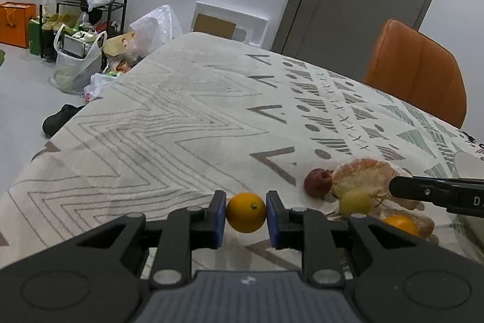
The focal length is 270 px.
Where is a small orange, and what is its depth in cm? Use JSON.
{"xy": [246, 212], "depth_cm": 12.9}
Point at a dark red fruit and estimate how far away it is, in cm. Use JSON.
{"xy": [318, 183], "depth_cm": 21.5}
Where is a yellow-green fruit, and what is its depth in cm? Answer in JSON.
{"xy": [354, 202], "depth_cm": 20.4}
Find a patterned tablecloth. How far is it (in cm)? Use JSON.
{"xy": [177, 126], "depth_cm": 23.6}
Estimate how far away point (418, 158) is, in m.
0.32
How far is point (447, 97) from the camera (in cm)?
74.0
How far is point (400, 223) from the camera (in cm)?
17.7
